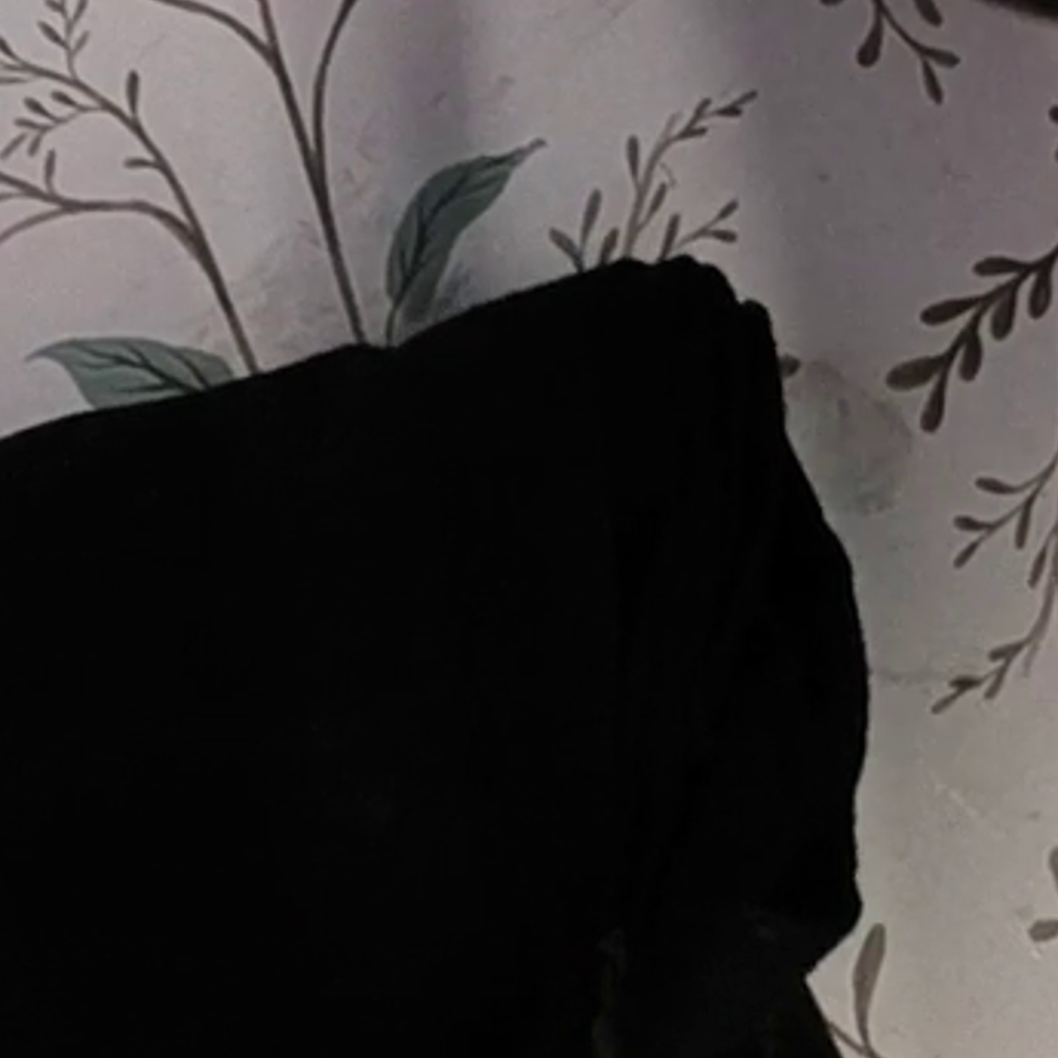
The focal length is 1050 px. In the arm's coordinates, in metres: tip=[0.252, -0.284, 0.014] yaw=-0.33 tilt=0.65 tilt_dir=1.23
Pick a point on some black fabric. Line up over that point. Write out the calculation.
Black fabric: at (305, 777)
Going straight down, the gripper lands at: (684, 936)
Gap right in the image ≈ -0.041 m
Gap up in the image ≈ 0.018 m
Image right, in the arm's axes = (cos(yaw), sin(yaw)) = (cos(-0.33), sin(-0.33)) = (0.946, -0.324)
Image up, in the arm's axes = (-sin(yaw), cos(yaw)) = (0.324, 0.946)
Move = gap right × image right + gap up × image up = -0.041 × (0.946, -0.324) + 0.018 × (0.324, 0.946) = (-0.033, 0.030) m
Target = tip + move = (0.252, -0.284) + (-0.033, 0.030) = (0.219, -0.254) m
Distance to move = √((-0.033)² + 0.030²) = 0.045 m
Lined up before moving (within 0.02 m)? 0.045 ≥ 0.02, so no
